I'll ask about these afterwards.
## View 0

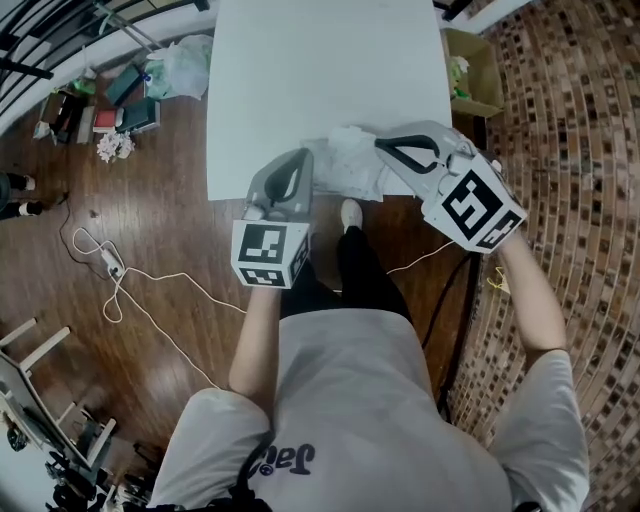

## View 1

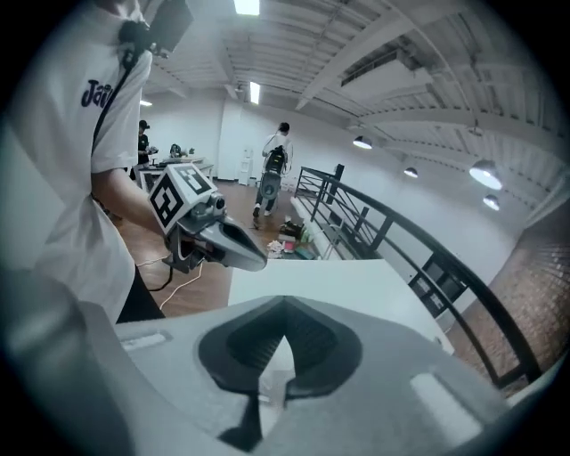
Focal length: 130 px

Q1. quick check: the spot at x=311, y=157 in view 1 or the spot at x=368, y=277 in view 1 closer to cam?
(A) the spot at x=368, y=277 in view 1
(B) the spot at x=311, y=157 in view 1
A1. A

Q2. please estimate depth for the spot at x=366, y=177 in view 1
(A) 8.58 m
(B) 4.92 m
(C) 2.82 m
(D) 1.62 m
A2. B

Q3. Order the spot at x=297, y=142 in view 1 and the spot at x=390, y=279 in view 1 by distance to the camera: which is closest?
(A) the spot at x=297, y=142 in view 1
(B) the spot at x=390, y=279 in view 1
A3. B

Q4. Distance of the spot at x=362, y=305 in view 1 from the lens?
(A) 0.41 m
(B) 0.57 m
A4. A

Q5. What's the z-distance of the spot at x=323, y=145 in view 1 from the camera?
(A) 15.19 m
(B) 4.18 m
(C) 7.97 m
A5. B

